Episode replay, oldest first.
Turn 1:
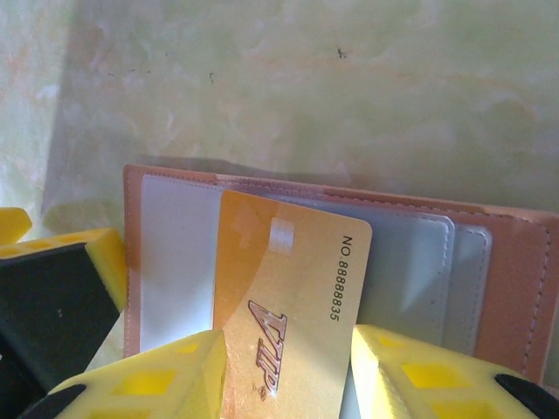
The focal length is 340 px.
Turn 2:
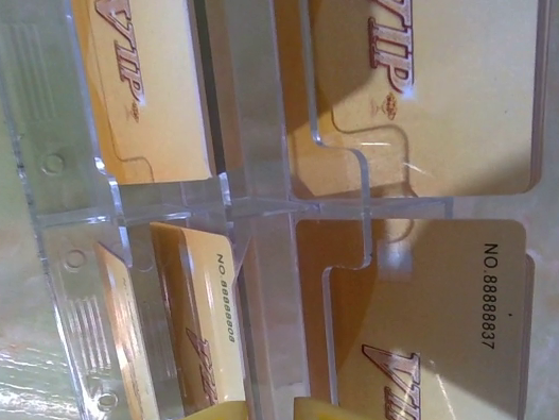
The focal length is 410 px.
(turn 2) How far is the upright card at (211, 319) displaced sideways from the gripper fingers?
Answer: 1.7 cm to the left
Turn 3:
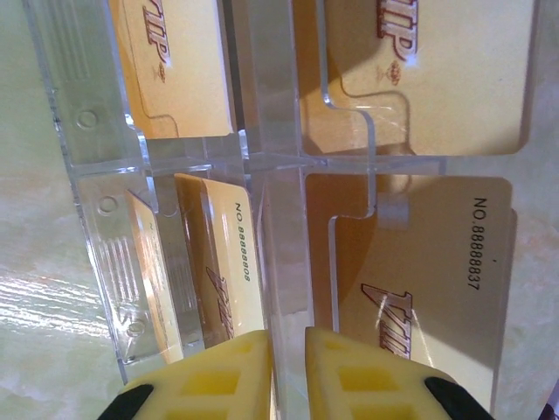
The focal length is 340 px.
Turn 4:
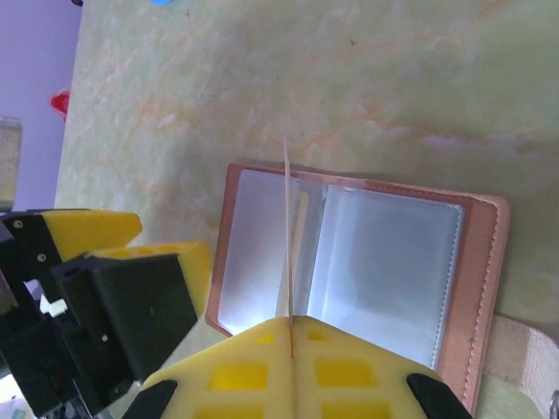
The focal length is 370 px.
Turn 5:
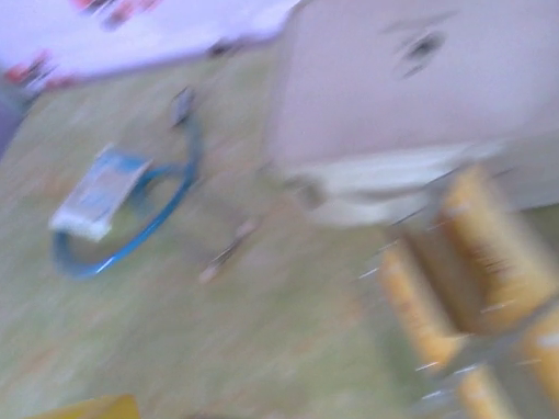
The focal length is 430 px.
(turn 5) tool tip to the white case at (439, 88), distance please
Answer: 26.8 cm
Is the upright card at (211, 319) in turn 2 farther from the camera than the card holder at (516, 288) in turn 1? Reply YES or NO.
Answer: YES
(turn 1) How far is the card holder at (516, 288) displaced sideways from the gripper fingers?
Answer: 5.5 cm to the right
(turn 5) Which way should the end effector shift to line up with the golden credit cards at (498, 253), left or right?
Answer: Right
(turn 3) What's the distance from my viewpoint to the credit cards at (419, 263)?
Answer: 9.1 cm
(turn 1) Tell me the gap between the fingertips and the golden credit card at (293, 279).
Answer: 2.7 cm
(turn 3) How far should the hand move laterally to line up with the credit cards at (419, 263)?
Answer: 3.5 cm to the right
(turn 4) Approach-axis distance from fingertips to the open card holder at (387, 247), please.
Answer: 6.7 cm
